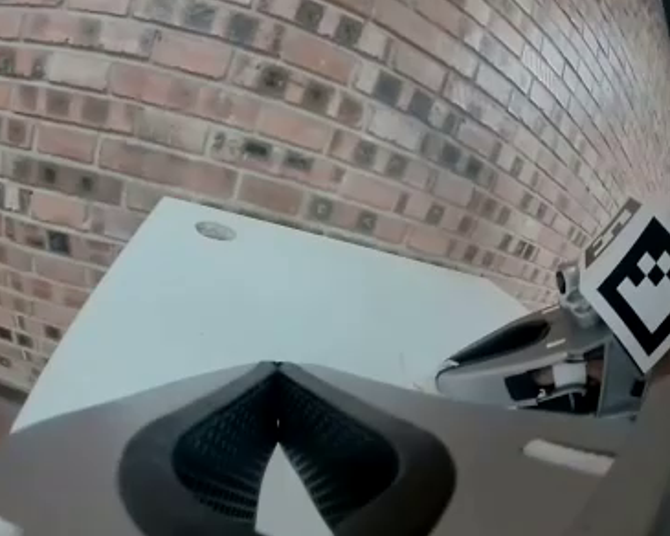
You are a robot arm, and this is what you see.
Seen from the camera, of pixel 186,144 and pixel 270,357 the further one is pixel 186,144.
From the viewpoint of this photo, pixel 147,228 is 10.7 inches away.
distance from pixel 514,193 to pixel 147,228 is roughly 31.1 inches
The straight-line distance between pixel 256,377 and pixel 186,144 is 15.6 inches.
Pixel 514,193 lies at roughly 25.7 inches from the camera.
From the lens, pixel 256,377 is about 3.7 inches away.
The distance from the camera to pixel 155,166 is 13.8 inches.
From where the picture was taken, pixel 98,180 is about 12.7 inches away.
